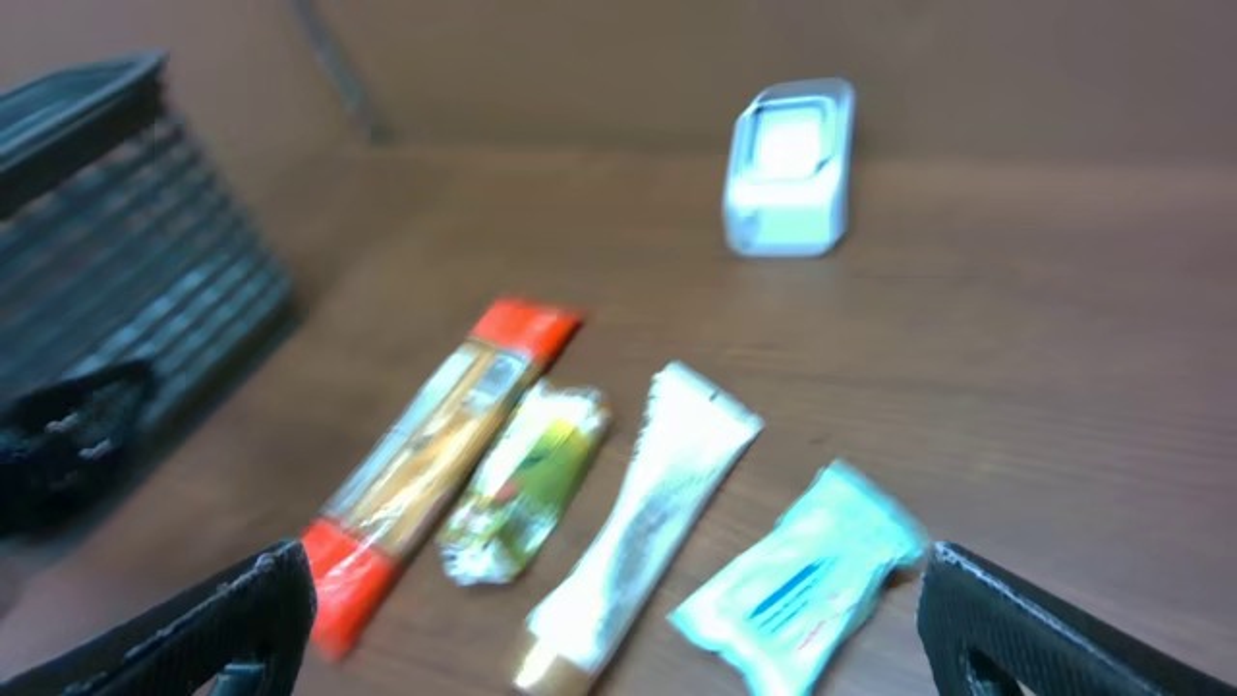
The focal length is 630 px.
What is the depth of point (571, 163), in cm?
77.4
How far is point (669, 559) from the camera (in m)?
0.380
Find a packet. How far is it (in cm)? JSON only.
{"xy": [779, 608], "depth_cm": 32.4}
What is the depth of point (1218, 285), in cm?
40.7
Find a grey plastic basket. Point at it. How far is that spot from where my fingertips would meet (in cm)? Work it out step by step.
Where the fingertips would meet: pixel (611, 575), depth: about 9.5 cm
Grey plastic basket: pixel (143, 277), depth: about 54.4 cm
Ahead = object depth - fingertip depth = 54.4 - 9.5 = 44.9 cm
Right of the fingertips: about -41.1 cm
Down from the fingertips: about -9.4 cm
Distance = sqrt(ahead^2 + right^2 + down^2) = sqrt(44.9^2 + (-41.1)^2 + (-9.4)^2) = 61.6 cm
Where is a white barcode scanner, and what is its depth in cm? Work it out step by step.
Pixel: (787, 174)
Edges: (730, 162), (847, 171)
Apparent size = sqrt((847 - 730)^2 + (171 - 162)^2) = 117 px
Real size: about 9.8 cm
Depth = focal length * real size / apparent size = 630 * 9.8 / 117 = 52.8 cm
